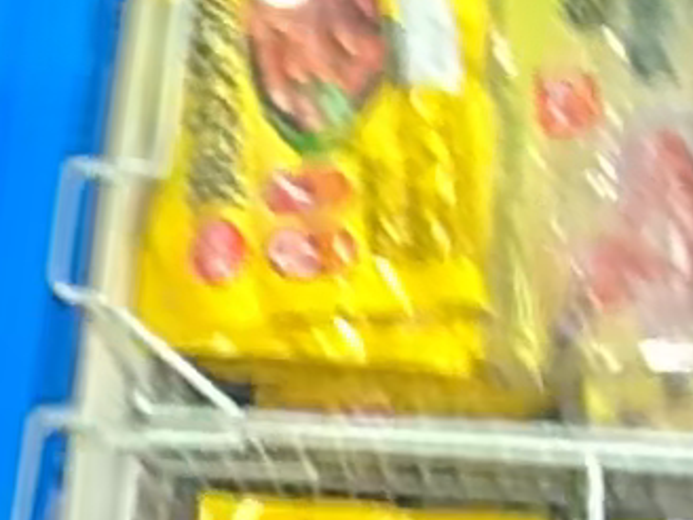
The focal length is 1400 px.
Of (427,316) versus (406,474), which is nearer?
(427,316)

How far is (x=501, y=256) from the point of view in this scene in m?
0.673

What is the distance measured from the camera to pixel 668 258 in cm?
65.4

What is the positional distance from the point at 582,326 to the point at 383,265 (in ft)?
0.320

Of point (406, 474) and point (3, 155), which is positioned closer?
point (3, 155)

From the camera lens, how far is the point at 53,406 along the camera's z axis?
22.35 inches

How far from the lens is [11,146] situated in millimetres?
613

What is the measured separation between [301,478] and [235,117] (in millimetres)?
185

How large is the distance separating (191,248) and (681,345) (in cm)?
23.0

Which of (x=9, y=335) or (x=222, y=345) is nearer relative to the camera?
(x=9, y=335)

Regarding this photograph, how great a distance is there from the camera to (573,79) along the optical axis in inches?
27.33

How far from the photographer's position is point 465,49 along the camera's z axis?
0.697 meters

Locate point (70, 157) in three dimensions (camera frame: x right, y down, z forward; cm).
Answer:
(-11.7, -4.3, 60.6)

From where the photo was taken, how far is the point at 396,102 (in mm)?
655

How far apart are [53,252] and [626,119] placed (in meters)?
0.284

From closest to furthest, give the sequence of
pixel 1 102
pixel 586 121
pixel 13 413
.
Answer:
pixel 13 413, pixel 1 102, pixel 586 121

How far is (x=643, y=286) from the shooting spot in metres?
0.644

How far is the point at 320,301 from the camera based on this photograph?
63.9 cm

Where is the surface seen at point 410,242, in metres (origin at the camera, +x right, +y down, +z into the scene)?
(0.030, -0.008, 0.648)

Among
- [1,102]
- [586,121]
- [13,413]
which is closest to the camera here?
[13,413]

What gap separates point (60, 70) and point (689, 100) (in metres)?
0.300

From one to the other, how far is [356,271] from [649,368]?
0.466 ft

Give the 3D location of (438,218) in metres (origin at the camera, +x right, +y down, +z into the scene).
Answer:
(0.043, -0.019, 0.649)
